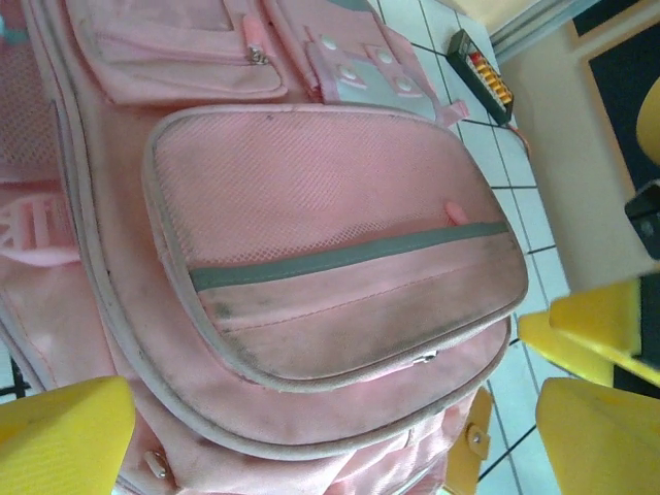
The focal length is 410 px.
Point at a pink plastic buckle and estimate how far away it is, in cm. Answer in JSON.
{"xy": [35, 227], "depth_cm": 17.1}
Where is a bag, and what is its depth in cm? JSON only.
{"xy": [299, 277], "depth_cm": 18.2}
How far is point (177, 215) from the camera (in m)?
0.172
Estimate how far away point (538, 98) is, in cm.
70.3
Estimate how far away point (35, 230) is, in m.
0.171
